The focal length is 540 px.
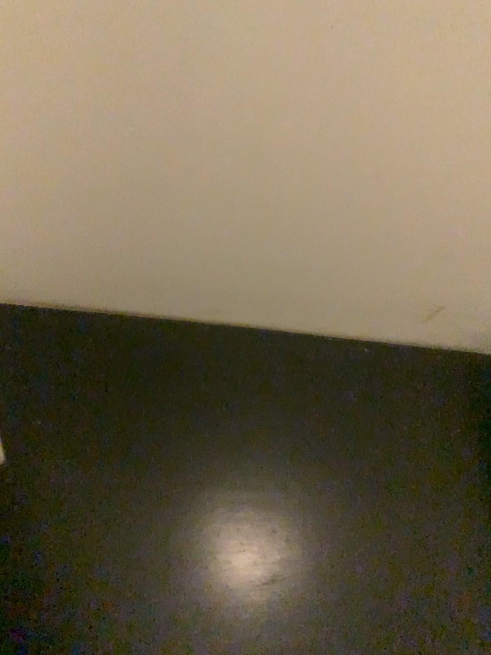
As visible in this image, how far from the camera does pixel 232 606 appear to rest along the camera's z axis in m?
1.04

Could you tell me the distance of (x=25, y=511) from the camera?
1.03 meters

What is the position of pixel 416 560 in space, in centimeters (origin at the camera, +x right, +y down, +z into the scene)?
(37, 52, 117)

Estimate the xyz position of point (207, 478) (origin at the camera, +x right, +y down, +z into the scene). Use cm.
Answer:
(-8, 34, 115)

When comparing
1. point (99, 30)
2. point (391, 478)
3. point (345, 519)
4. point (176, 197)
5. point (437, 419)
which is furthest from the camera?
point (437, 419)

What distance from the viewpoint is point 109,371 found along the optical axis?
1.23 m

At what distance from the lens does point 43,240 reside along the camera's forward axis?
106 centimetres

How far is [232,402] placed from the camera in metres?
1.26

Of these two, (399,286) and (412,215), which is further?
(399,286)

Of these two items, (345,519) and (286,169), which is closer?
(286,169)

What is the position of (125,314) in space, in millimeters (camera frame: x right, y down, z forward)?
(-288, -15, 1303)

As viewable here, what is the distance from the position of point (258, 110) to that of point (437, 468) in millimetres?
940

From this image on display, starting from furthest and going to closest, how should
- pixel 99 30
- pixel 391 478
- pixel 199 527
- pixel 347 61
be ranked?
1. pixel 391 478
2. pixel 199 527
3. pixel 347 61
4. pixel 99 30

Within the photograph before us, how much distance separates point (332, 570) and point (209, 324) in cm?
62

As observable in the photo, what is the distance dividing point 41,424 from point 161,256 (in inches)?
17.0

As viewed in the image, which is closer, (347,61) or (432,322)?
(347,61)

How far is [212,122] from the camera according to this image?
2.76 feet

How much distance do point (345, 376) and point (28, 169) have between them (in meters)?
0.87

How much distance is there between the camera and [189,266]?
115 centimetres

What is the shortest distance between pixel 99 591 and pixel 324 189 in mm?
841

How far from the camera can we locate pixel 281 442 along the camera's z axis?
48.8 inches

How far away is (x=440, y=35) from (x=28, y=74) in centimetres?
57

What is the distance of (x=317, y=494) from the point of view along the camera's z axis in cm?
120
